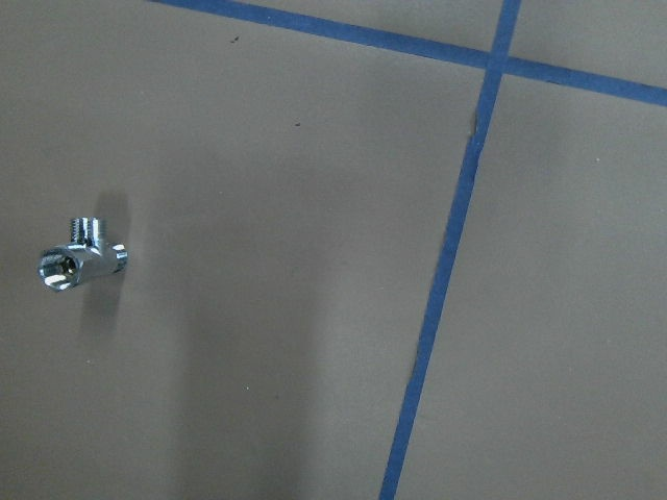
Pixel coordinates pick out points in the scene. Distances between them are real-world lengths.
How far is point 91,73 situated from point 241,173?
0.115m

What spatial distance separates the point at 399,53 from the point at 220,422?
26.3 cm

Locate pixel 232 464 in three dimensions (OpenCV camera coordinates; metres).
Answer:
(-0.068, 0.146, 0.324)

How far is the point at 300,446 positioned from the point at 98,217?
0.201 meters

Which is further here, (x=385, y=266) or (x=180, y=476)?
(x=180, y=476)

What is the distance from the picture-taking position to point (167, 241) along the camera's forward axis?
31.2 centimetres

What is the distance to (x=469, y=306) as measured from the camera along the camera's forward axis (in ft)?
0.994

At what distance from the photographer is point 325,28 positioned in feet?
0.960

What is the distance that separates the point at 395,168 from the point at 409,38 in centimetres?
7.8

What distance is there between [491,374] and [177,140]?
0.249 m

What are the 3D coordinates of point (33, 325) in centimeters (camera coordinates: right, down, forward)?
(-20.2, 5.2, 32.4)

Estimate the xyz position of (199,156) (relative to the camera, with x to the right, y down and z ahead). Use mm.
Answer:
(-85, -58, 305)

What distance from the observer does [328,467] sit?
0.320 m

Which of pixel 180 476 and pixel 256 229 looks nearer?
pixel 256 229

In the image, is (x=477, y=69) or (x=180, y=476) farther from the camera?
(x=180, y=476)

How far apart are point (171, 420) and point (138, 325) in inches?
2.68

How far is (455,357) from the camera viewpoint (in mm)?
307

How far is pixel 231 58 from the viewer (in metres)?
0.298

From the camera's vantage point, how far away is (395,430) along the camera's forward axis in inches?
12.37

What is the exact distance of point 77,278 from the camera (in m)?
0.262

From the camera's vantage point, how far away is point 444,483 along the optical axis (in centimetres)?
31.5
